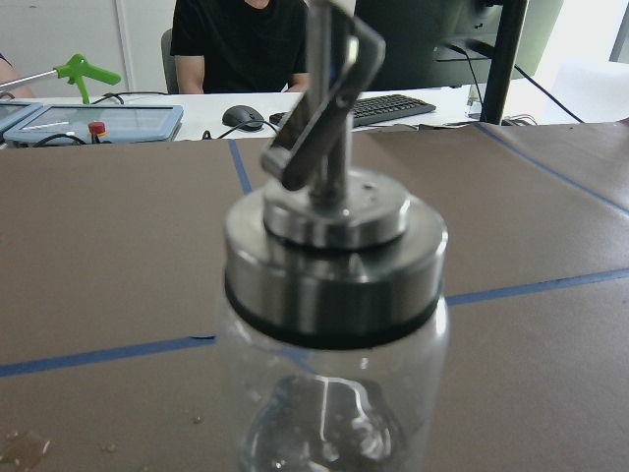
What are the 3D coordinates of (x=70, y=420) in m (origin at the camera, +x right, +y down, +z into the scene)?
(-0.132, 0.100, 0.243)

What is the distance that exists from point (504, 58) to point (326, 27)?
81.8 cm

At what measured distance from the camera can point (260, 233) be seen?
0.112 metres

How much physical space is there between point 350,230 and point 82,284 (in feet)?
0.997

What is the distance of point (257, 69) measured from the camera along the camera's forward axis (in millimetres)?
1528

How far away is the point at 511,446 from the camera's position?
0.796 ft

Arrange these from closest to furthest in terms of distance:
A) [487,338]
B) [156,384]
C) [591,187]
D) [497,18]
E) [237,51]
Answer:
1. [156,384]
2. [487,338]
3. [591,187]
4. [497,18]
5. [237,51]

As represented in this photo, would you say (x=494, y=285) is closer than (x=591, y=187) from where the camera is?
Yes

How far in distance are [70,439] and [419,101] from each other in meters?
1.177

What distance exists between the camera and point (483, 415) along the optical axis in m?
0.259

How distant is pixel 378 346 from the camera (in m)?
0.131

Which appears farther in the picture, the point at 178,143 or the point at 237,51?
the point at 237,51

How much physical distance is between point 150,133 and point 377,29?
0.459m

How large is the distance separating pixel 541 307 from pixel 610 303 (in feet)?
0.197

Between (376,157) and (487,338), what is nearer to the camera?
(487,338)

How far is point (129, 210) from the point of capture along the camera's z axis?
450mm

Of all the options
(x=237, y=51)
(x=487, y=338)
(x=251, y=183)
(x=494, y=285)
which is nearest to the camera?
(x=487, y=338)

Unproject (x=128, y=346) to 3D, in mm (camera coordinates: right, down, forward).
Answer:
(-121, 72, 293)

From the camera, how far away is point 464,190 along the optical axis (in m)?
0.535

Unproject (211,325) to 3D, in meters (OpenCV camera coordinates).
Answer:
(-0.072, 0.063, 0.313)

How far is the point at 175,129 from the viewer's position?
931mm

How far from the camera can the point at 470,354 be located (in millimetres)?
301

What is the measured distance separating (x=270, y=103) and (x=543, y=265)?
937 millimetres
